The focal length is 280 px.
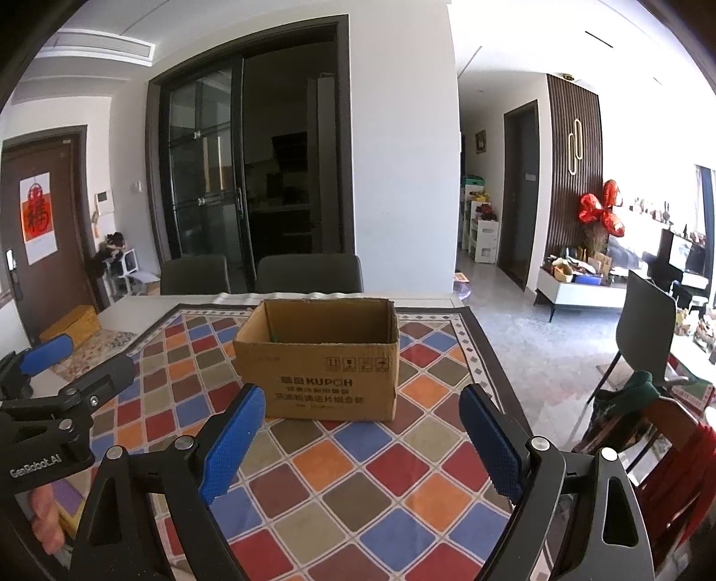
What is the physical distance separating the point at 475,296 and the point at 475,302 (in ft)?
0.52

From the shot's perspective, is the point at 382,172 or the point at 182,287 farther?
the point at 382,172

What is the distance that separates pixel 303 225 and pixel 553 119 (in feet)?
9.32

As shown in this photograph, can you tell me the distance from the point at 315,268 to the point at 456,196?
3.175 feet

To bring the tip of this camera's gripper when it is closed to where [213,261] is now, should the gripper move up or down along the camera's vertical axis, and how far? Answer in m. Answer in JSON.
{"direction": "up", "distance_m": 0.225}

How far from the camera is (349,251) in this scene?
5.170 feet

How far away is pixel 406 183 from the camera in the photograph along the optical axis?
1.38 m

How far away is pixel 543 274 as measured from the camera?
2.12 m

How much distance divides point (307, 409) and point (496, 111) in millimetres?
4031

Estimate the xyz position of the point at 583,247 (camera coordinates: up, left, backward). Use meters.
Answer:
(0.579, -2.131, -1.977)

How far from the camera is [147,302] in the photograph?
2.851 feet

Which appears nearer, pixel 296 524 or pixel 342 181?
pixel 296 524

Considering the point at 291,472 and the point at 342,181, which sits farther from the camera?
the point at 342,181

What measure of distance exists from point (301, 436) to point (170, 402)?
0.29 meters

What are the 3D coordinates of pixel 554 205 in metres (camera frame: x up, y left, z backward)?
(0.924, -1.735, -1.928)

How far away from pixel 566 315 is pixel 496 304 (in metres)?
0.76

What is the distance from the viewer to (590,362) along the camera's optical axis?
58.98 inches

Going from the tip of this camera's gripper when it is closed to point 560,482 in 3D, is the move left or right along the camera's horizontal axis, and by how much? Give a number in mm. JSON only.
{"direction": "right", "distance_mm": 55}

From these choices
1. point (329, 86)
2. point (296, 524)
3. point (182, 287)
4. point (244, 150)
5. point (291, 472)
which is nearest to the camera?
point (296, 524)

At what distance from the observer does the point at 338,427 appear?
0.40m

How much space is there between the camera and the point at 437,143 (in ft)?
4.13

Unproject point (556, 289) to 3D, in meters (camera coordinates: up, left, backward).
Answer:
(0.156, -1.632, -1.904)

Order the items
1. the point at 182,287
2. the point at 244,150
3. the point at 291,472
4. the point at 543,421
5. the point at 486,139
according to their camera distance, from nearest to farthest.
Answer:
1. the point at 291,472
2. the point at 182,287
3. the point at 543,421
4. the point at 244,150
5. the point at 486,139

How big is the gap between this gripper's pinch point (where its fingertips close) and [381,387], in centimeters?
25.4

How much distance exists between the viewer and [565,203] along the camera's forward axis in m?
1.88

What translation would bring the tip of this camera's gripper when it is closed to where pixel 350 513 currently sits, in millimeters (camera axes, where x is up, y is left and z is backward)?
(-216, 16, -141)

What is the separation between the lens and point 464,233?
3.76 metres
